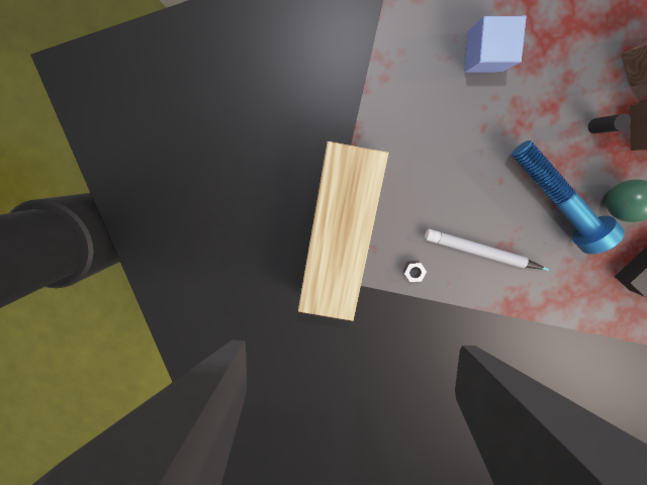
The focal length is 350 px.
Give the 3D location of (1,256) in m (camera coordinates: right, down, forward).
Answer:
(-0.234, 0.010, 0.256)

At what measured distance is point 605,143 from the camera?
0.34 metres

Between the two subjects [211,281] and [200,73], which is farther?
[211,281]

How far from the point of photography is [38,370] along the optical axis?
1.45 meters

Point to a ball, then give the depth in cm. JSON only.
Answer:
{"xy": [628, 201], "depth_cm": 31.6}

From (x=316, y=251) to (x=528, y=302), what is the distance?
0.777 feet

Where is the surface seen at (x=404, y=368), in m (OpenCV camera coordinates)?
(0.091, 0.140, 0.393)

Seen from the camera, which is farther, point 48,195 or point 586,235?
point 48,195

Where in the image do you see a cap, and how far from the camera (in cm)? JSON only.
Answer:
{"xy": [610, 123], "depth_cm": 30.7}

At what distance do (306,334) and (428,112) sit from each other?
0.845 ft

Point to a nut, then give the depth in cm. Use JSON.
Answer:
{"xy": [418, 275], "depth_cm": 36.3}

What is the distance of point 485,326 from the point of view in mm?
381

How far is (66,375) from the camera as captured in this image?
57.40 inches

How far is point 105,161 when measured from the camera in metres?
0.34

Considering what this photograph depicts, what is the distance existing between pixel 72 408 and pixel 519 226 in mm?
1846

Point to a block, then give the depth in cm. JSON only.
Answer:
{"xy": [342, 229], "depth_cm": 31.1}

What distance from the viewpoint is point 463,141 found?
338mm

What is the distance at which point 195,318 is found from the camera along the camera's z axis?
38.2cm

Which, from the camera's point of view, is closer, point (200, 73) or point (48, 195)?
point (200, 73)

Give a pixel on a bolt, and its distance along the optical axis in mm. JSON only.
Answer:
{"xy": [569, 202], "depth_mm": 322}

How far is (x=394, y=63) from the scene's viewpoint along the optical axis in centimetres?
32.3

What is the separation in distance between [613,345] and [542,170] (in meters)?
0.22

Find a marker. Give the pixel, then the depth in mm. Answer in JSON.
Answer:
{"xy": [481, 250], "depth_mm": 349}
